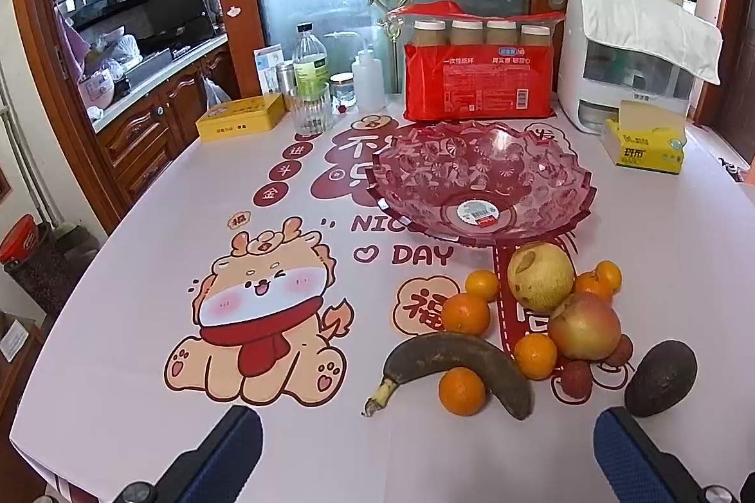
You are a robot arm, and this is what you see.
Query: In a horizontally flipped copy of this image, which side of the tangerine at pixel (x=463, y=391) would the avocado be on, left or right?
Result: Left
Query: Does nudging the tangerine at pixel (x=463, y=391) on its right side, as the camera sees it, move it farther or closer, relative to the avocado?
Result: Farther
